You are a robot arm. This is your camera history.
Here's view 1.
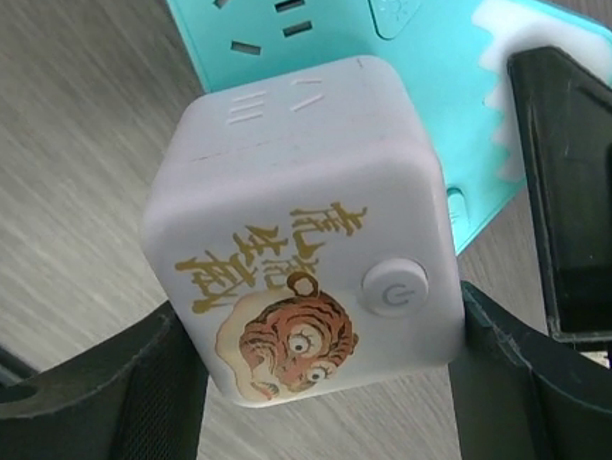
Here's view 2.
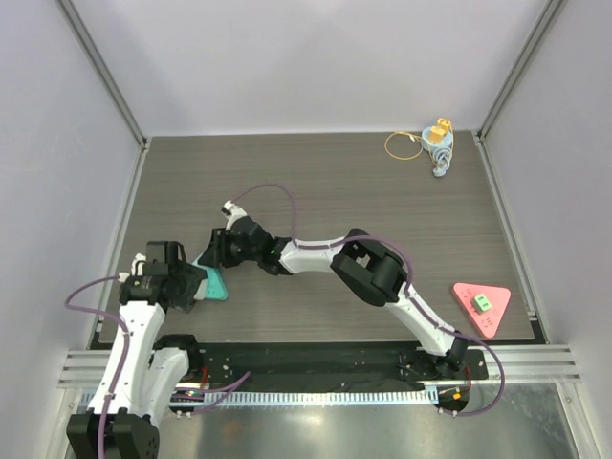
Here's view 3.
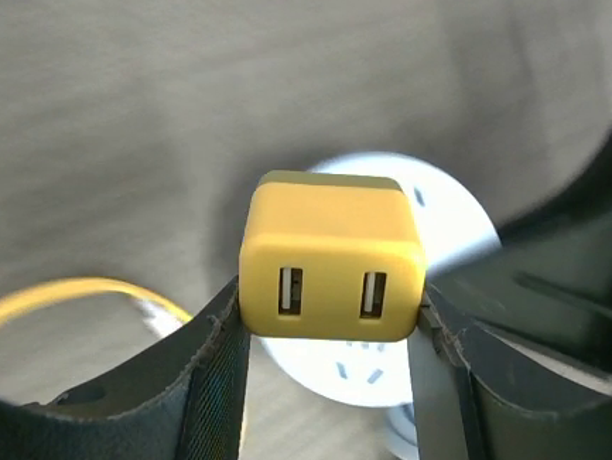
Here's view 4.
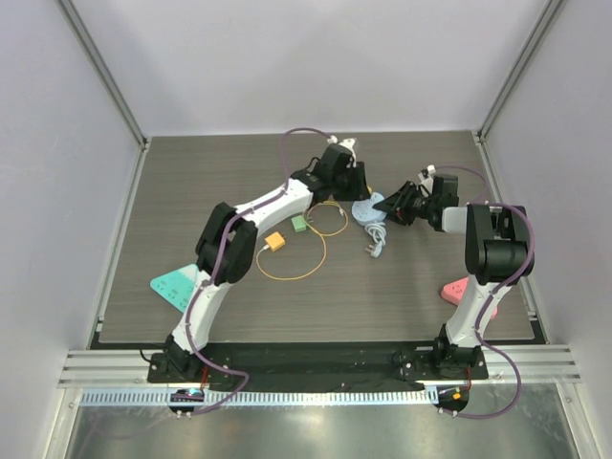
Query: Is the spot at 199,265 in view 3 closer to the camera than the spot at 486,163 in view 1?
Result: No.
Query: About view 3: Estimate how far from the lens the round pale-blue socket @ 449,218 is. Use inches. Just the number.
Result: 8.3
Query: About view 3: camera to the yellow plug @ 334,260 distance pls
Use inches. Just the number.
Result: 4.7
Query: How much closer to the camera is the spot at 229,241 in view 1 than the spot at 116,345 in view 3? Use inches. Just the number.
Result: 4.7
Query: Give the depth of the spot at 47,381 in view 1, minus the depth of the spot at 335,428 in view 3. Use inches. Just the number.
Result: -7.1
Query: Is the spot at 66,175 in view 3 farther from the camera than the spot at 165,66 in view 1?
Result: Yes.
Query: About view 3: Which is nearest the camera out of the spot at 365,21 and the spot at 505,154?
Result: spot at 365,21
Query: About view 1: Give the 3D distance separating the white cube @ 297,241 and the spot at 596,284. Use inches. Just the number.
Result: 3.8
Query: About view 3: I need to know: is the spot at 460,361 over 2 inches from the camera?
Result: Yes.
